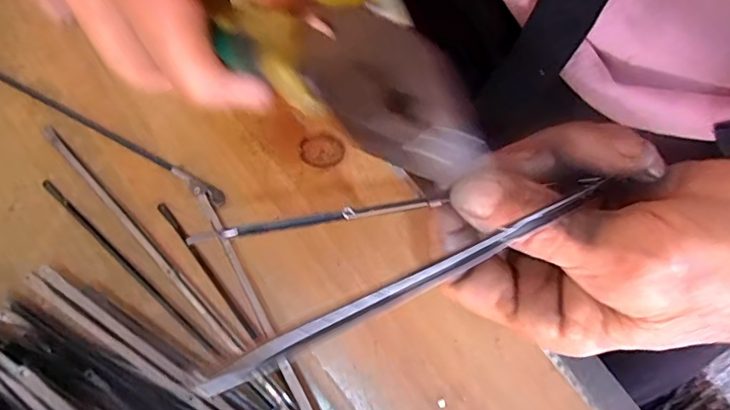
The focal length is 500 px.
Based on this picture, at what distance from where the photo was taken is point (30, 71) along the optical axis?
22.8cm

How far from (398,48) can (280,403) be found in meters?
0.160

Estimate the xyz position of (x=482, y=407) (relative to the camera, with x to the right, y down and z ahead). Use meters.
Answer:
(0.051, 0.089, 0.226)

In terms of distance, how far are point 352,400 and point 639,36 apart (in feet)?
0.756

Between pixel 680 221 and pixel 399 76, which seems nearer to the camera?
pixel 399 76

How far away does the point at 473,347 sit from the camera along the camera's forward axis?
9.03 inches

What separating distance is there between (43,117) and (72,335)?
0.103 meters

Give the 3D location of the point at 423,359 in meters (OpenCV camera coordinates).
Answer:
(0.025, 0.069, 0.225)

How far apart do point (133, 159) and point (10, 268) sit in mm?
72

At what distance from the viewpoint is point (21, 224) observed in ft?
0.704

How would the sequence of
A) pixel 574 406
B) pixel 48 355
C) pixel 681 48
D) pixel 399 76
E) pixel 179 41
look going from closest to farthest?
1. pixel 399 76
2. pixel 179 41
3. pixel 48 355
4. pixel 574 406
5. pixel 681 48

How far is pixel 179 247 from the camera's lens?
218 millimetres

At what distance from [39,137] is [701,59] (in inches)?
12.63

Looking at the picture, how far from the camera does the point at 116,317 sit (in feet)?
0.663

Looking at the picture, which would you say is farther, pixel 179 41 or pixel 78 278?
pixel 78 278

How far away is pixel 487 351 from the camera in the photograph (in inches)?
9.05

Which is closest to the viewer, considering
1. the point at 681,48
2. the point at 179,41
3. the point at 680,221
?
the point at 179,41

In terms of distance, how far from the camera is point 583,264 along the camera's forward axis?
0.163 m

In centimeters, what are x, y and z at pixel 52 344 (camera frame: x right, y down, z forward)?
(-13.4, 6.0, 20.2)

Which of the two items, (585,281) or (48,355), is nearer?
(585,281)

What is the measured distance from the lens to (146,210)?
220 millimetres

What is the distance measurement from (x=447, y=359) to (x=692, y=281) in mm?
104

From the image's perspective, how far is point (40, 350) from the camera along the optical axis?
0.656 feet
